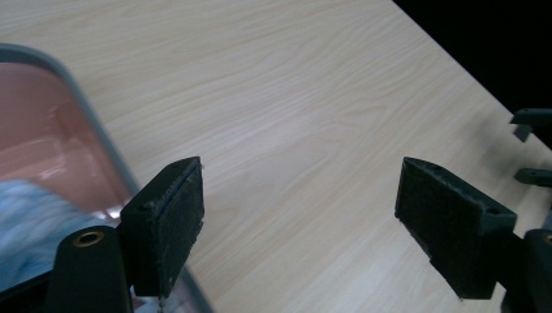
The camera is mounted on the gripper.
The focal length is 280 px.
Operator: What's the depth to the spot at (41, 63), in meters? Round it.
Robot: The camera is 0.17 m from the spot at (41, 63).
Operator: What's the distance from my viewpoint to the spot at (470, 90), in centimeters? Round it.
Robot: Maybe 45 cm.
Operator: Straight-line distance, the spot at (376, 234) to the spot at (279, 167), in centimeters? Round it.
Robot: That's roughly 12 cm.
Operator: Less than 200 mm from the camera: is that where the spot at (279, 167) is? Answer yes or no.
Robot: No.
